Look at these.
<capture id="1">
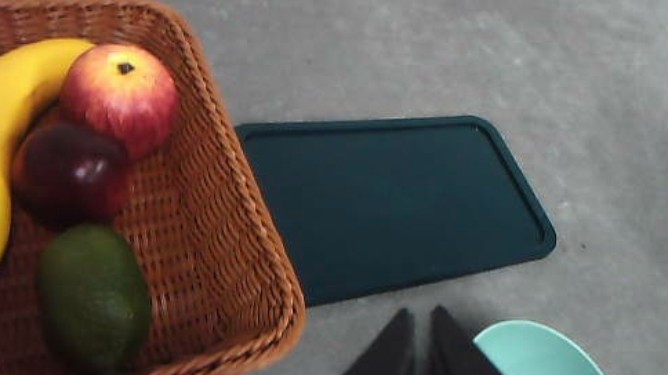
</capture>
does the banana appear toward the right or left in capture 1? left
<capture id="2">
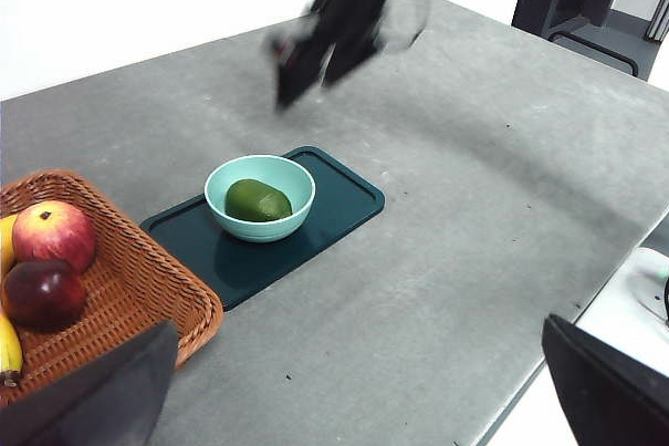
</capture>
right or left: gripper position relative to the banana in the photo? right
